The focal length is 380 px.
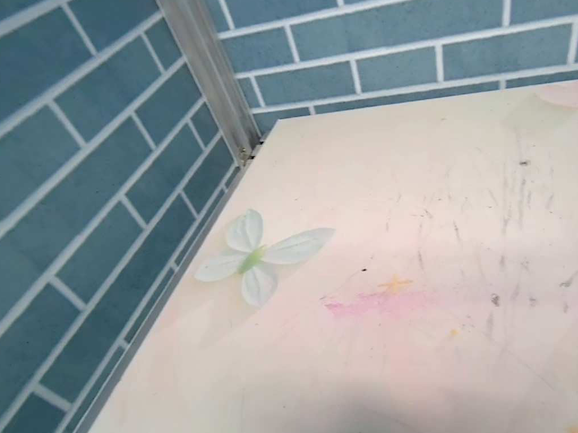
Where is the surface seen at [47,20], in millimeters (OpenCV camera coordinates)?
(-170, -132, 340)

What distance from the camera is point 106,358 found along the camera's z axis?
0.35 meters

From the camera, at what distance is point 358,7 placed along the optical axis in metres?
0.40

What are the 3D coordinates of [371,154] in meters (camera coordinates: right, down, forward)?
(0.082, -0.056, 0.372)

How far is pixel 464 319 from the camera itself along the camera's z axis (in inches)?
8.16

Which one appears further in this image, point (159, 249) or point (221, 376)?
point (159, 249)

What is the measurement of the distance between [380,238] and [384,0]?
23.4cm

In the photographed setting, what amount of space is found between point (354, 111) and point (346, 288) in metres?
0.24

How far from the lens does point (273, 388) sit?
8.93 inches

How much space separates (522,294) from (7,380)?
1.123 feet

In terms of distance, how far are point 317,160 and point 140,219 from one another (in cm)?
17.5

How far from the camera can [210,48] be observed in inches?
18.57

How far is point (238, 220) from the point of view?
37.0 centimetres

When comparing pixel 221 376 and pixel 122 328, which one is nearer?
pixel 221 376

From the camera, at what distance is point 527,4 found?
333 millimetres

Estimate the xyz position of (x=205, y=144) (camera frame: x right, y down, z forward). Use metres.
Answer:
(-0.090, -0.073, 0.480)

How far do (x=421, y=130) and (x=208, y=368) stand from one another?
10.89 inches

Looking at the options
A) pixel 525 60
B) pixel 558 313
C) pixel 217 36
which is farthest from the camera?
pixel 217 36

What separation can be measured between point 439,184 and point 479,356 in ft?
0.50

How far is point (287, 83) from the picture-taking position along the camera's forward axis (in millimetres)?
480

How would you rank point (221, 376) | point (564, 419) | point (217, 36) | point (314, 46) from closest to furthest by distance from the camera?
point (564, 419), point (221, 376), point (314, 46), point (217, 36)

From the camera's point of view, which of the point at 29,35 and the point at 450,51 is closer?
the point at 29,35

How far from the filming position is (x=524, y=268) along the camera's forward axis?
0.22 m
